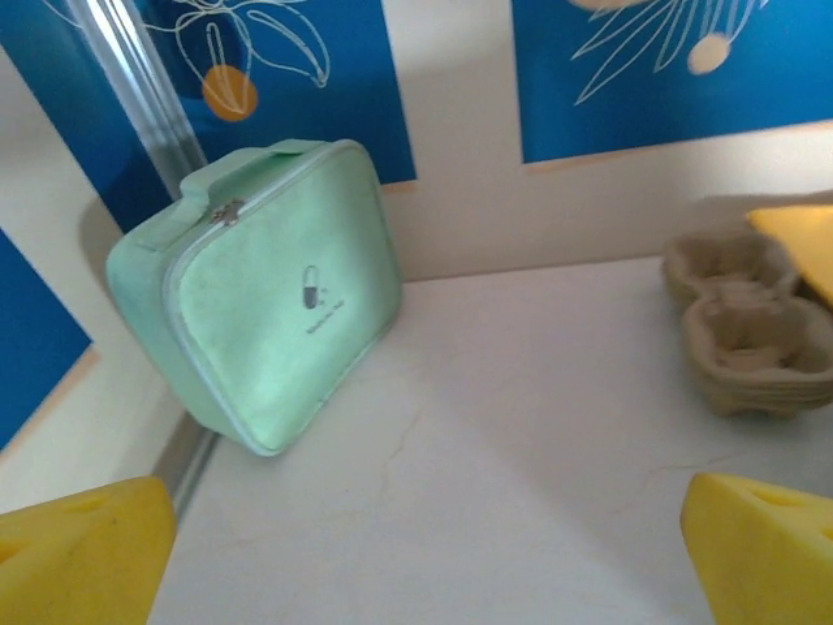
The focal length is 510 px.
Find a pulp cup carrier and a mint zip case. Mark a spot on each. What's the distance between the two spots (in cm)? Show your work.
Pulp cup carrier: pixel (749, 320), depth ≈ 43.5 cm
Mint zip case: pixel (262, 292), depth ≈ 42.1 cm
Gap across the image ≈ 41.3 cm
Depth gap = 43.5 − 42.1 = 1.4 cm
Distance = √(gap across the image² + depth gap²) = √(41.3² + 1.4²) = 41.3 cm
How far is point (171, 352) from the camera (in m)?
0.400
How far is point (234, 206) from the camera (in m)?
0.387
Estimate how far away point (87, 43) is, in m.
0.485
